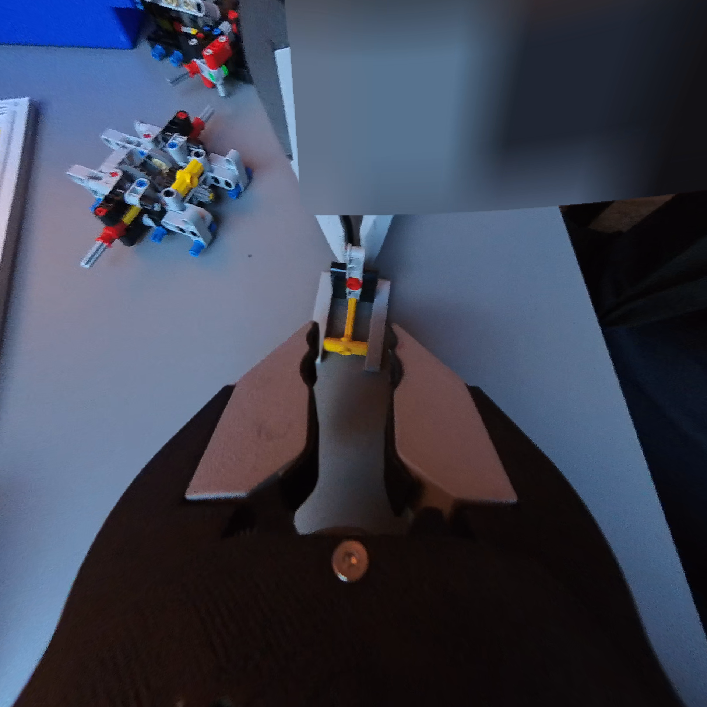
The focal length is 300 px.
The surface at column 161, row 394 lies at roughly 156 mm from the camera.
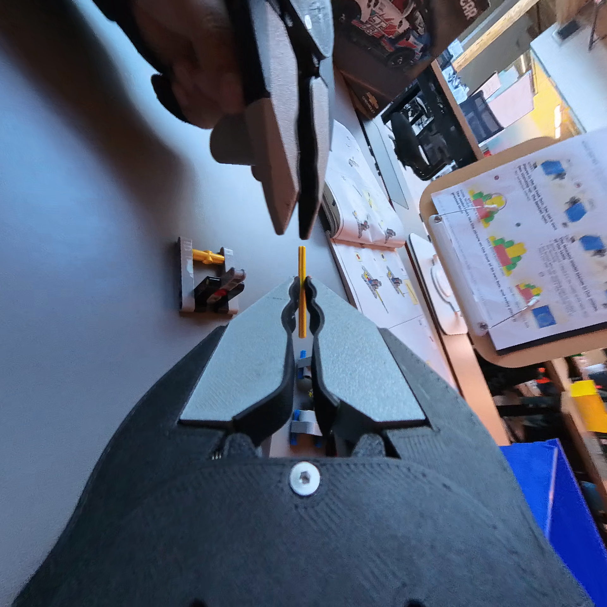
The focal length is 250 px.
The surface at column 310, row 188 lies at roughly 165 mm from the camera.
